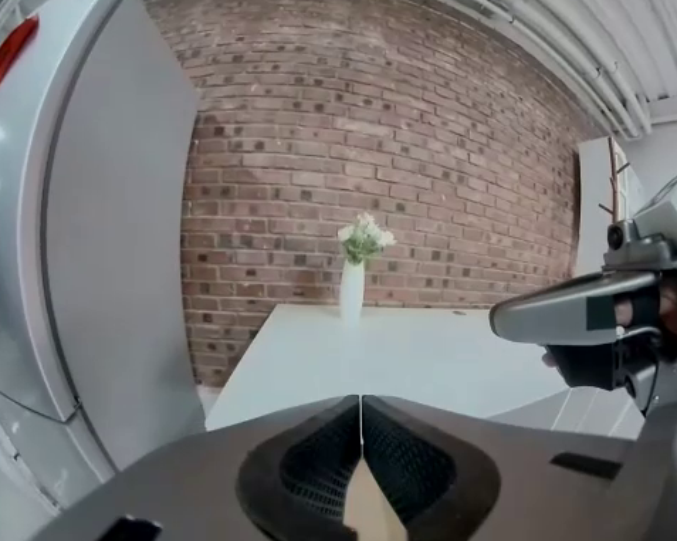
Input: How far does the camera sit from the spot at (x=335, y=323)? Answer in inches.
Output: Around 25.0 inches
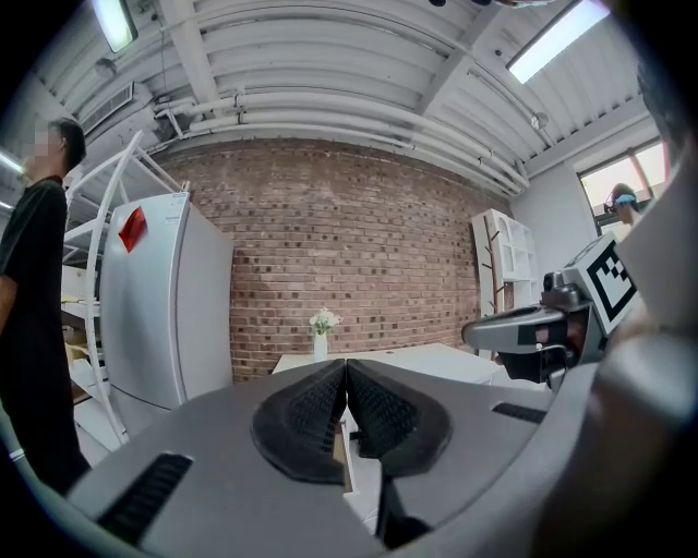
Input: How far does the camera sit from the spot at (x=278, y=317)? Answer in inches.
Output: Around 41.0 inches
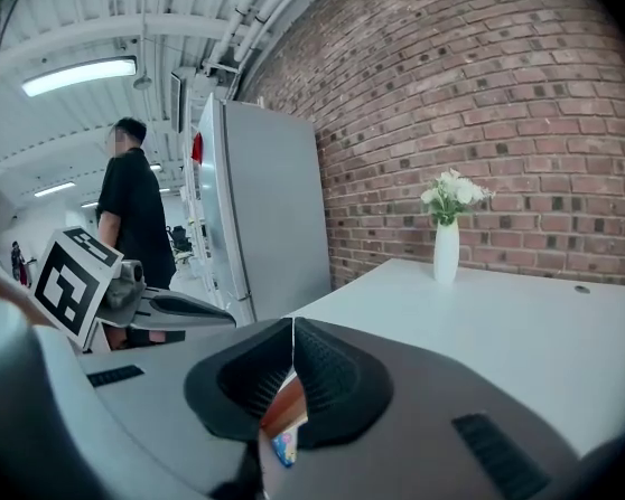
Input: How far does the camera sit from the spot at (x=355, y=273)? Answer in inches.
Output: Around 37.6 inches
